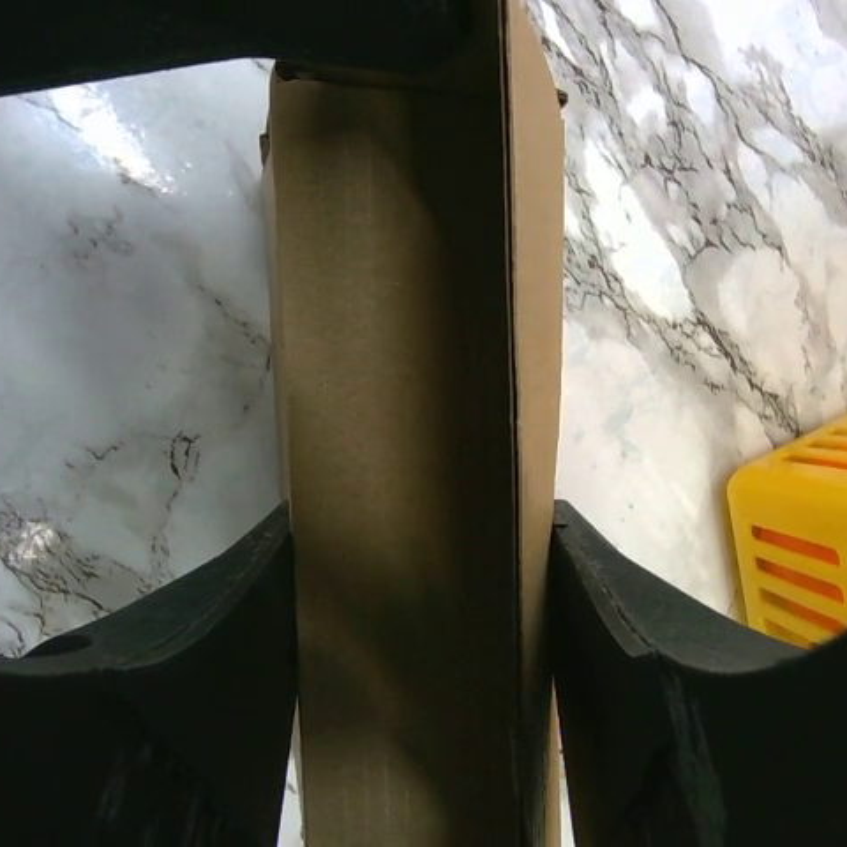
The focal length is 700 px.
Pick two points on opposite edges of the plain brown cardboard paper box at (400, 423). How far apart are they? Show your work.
True size ~ 4.9 cm
Endpoints: (281, 423), (556, 423)
Size in pixels = 556 - 281 = 275 px
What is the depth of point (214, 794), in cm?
8.7
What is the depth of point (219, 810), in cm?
8.8
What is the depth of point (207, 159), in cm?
18.8
